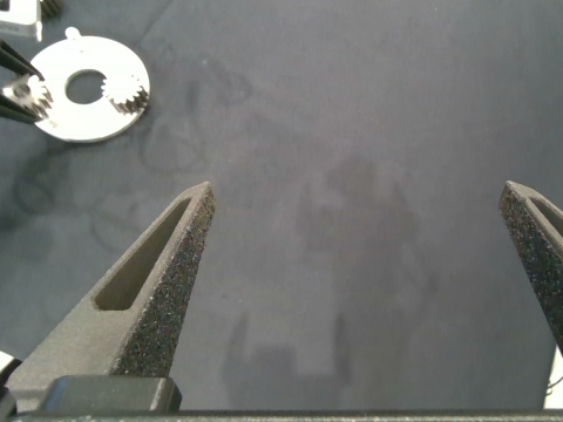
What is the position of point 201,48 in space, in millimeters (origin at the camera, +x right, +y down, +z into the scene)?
(-103, -211, 507)

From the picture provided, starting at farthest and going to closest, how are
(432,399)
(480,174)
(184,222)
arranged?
(480,174), (432,399), (184,222)

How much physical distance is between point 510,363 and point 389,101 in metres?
0.35

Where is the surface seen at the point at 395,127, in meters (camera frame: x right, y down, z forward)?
(0.149, -0.109, 0.483)

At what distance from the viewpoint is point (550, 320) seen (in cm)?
9.0

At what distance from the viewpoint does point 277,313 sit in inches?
16.28

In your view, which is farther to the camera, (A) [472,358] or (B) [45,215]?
(B) [45,215]

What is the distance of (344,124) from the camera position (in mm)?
481

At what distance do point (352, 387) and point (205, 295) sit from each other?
0.18 metres

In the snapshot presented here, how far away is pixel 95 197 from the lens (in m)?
0.45

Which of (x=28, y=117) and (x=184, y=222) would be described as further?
(x=28, y=117)

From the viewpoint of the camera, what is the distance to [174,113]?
1.569 ft

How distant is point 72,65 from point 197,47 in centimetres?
14.8

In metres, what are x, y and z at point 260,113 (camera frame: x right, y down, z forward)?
(-0.024, -0.123, 0.482)

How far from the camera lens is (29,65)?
1.383ft

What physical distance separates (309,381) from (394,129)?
12.58 inches

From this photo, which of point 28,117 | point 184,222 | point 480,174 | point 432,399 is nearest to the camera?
point 184,222

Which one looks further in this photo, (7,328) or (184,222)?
(7,328)

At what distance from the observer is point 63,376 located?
0.228 ft

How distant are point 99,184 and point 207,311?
7.41 inches

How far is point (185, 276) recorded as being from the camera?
103 mm

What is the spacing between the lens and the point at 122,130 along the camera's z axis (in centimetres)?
46.8

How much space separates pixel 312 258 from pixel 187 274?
33.4cm
